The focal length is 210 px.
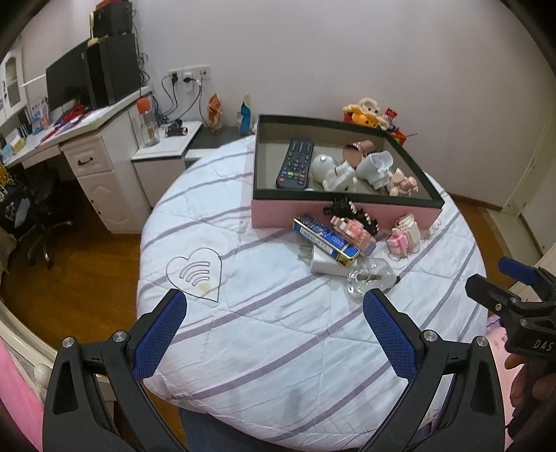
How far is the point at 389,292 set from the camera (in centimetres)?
21.2

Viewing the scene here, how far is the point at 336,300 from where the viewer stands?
206 millimetres

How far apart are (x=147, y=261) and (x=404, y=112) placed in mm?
1499

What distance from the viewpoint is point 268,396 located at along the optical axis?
0.14m

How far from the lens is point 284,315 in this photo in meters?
0.19

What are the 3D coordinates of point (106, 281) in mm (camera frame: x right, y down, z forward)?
(-927, 292, 905)

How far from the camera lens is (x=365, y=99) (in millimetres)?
853

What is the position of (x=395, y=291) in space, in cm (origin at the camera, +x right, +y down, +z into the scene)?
(14.4, 7.4, 21.2)

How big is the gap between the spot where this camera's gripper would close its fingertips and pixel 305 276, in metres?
0.10

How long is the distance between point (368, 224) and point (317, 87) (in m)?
1.08

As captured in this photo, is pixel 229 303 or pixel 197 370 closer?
pixel 197 370

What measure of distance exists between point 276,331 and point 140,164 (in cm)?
106.5

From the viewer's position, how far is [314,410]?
0.437ft

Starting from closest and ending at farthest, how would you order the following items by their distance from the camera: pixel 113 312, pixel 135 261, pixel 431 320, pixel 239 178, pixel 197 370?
pixel 197 370 → pixel 431 320 → pixel 239 178 → pixel 113 312 → pixel 135 261

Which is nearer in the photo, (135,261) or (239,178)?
(239,178)

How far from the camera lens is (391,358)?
0.227 ft

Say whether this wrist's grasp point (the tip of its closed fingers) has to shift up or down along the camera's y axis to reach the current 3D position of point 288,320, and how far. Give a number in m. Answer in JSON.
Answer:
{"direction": "down", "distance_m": 0.052}

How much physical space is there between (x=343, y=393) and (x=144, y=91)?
137.9 centimetres

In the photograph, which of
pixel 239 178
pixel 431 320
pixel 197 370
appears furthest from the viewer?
pixel 239 178

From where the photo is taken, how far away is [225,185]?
31.3cm

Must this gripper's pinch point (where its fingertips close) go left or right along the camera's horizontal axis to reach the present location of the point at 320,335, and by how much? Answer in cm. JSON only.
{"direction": "right", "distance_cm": 4.6}

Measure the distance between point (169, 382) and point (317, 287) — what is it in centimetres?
18.0

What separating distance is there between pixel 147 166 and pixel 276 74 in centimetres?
81.9

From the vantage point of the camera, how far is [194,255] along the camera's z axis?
0.23 metres

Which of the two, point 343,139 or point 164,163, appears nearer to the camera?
point 343,139

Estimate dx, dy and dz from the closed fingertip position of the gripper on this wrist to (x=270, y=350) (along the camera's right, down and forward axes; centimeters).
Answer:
(-0.1, 7.4, 4.0)

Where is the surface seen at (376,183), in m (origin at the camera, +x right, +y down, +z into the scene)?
(0.169, -0.074, 0.314)
